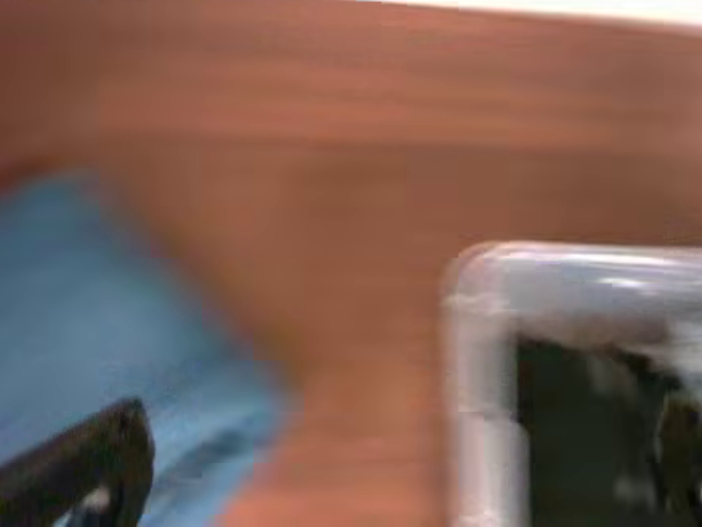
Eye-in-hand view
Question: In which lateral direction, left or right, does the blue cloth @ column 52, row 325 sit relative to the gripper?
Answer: left

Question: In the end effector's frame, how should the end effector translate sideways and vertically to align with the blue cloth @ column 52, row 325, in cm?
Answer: left 22.6 centimeters / down 12.1 centimeters

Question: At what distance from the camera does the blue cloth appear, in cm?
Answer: 32.7 centimeters

